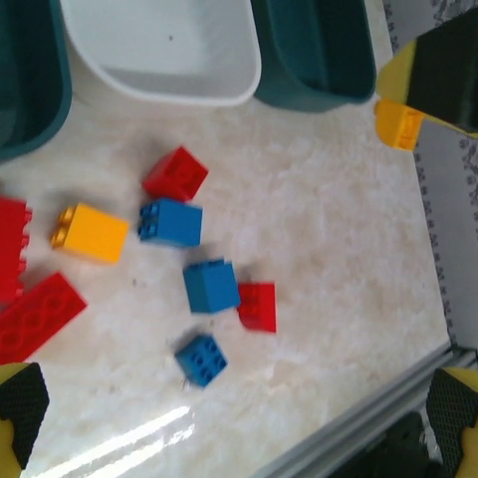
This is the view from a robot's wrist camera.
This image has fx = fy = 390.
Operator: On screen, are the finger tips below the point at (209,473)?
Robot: no
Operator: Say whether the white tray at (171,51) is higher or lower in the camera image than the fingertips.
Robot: higher
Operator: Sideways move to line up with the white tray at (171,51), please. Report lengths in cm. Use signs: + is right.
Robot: -6.0
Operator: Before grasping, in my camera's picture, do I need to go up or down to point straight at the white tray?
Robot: up
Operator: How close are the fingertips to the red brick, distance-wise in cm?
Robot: 23.3
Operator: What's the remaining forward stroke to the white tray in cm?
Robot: 33.0
